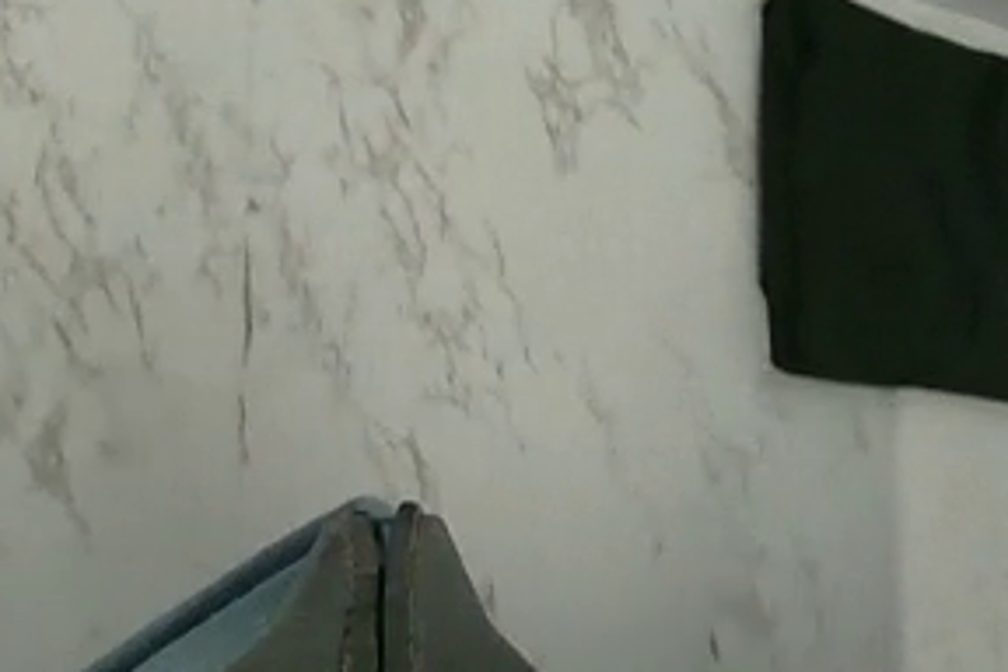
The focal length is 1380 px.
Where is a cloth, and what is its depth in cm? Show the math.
Pixel: (918, 155)
Endpoints: (913, 383), (922, 33)
Size in the image = √((922 − 913)² + (383 − 33)²) = 350 px
Actual size ≈ 18.3 cm
Distance from the camera = focal length × actual size / size in the image = 1380 × 18.3 / 350 = 72.2 cm
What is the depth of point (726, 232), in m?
0.647
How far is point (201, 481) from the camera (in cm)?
49.6
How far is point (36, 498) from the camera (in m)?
0.463
